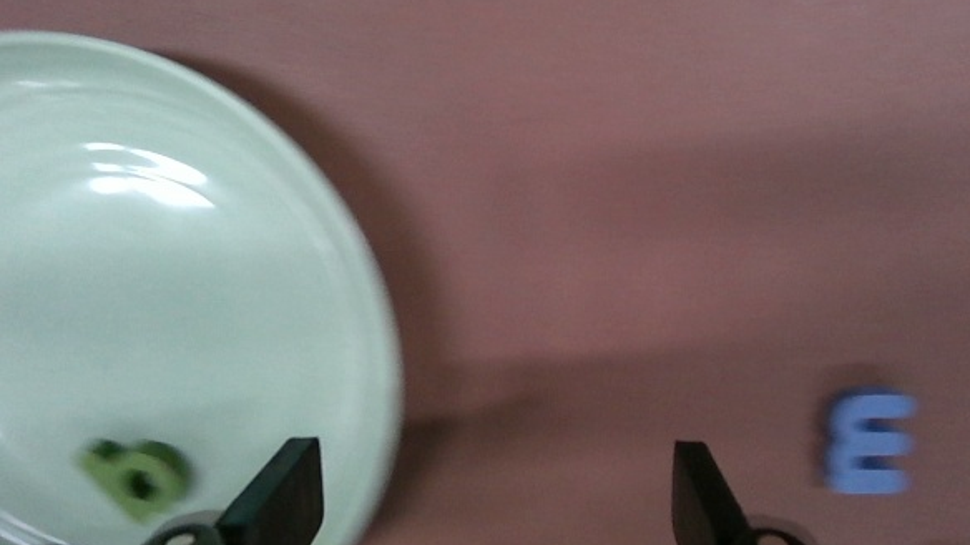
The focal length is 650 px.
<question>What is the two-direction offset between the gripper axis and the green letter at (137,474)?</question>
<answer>Move 127 millimetres left and 24 millimetres down.</answer>
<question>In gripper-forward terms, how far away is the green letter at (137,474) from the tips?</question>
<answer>Approximately 53 millimetres.</answer>
